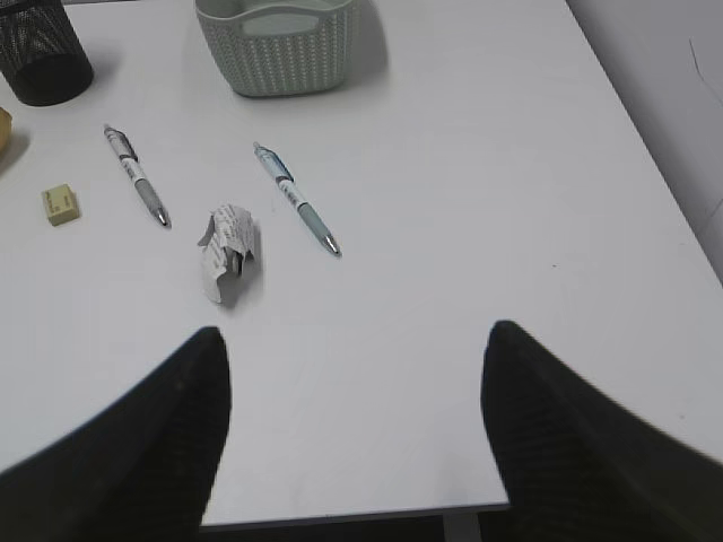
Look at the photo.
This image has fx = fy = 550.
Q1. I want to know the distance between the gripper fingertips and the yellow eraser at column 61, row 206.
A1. 0.409 meters

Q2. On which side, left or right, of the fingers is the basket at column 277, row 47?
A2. Left

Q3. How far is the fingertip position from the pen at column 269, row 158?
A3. 0.383 meters

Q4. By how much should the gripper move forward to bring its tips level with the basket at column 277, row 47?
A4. 0.419 meters

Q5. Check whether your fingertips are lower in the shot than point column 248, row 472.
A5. No

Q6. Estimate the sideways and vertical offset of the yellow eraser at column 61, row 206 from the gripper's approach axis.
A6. Left: 0.231 meters; down: 0.080 meters

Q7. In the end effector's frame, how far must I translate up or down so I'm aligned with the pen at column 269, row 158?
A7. Down: 0.054 meters

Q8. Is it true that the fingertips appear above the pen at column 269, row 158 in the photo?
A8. No

